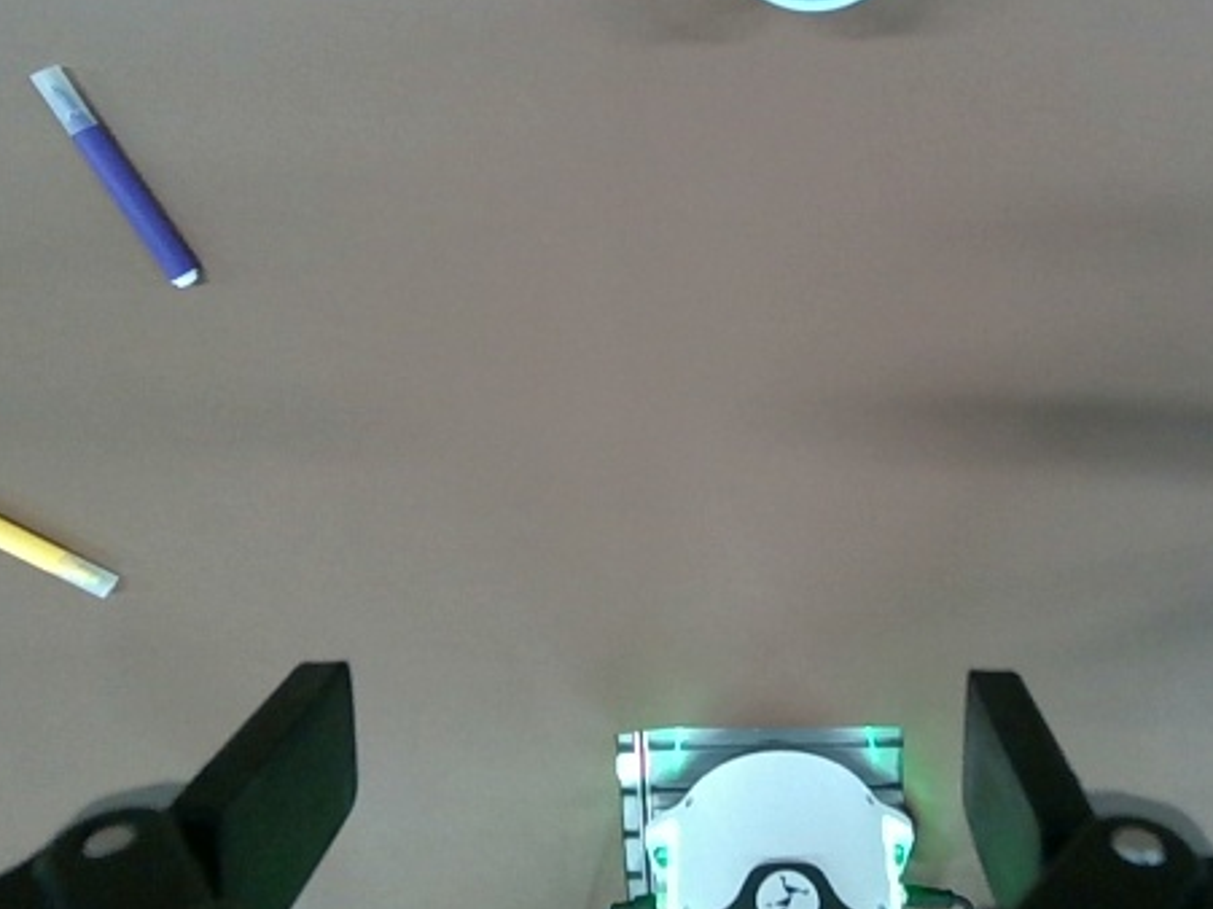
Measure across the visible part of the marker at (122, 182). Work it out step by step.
Real size ≈ 13.5 cm
Endpoints: (44, 69), (193, 284)
Apparent size = √((193 - 44)² + (284 - 69)²) = 262 px
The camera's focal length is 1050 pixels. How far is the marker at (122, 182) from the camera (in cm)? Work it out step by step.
Depth = focal length · real size / apparent size = 1050 · 13.5 / 262 = 54.1 cm
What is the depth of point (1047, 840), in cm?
11.3
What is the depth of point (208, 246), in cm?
59.3
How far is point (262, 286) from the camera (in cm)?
60.1
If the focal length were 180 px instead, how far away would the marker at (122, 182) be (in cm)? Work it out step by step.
Depth = focal length · real size / apparent size = 180 · 13.5 / 262 = 9.3 cm
